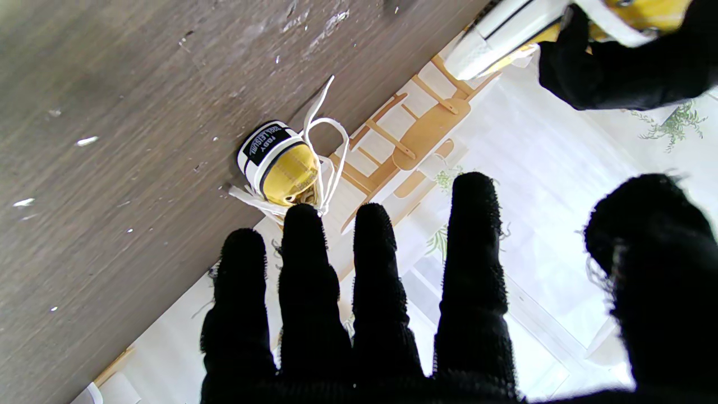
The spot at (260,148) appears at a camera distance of 28.2 cm.
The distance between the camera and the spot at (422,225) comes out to 53.1 cm.
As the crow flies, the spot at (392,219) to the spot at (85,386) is 63.4 cm.
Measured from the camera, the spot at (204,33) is 15.6 cm away.
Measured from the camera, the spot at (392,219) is 53.2 cm away.
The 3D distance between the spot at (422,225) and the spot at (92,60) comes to 47.4 cm.
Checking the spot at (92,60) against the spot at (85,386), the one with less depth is the spot at (92,60).
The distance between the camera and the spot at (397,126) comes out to 55.8 cm.
